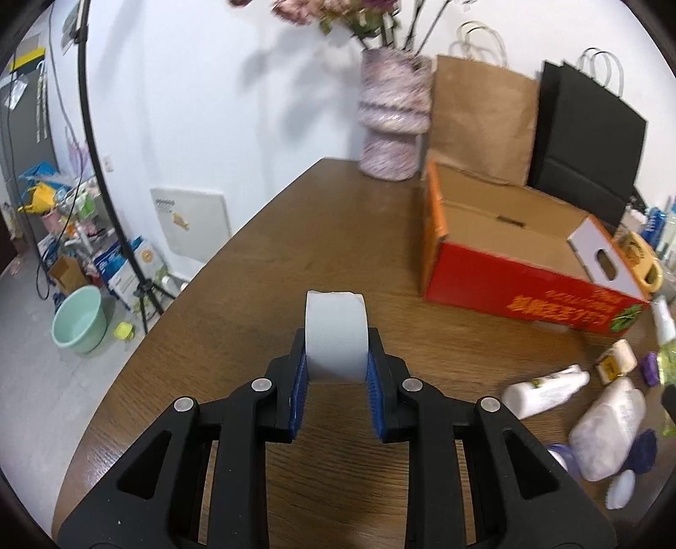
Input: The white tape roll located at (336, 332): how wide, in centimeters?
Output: The white tape roll located at (336, 332) is approximately 2.5 cm in width.
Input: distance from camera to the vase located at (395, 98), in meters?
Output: The estimated depth of the vase located at (395, 98) from the camera is 0.336 m.
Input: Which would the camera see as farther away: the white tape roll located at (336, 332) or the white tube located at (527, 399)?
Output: Between the white tape roll located at (336, 332) and the white tube located at (527, 399), the greater distance from the camera belongs to the white tube.
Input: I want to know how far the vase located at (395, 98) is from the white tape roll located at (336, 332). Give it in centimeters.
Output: Measured in 3D, the distance from the vase located at (395, 98) to the white tape roll located at (336, 332) is 38.4 cm.
